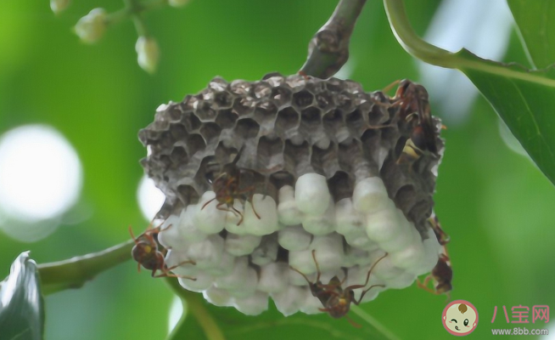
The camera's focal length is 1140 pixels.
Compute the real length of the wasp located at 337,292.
15 millimetres.
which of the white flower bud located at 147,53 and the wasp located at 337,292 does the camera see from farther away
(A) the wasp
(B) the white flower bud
B
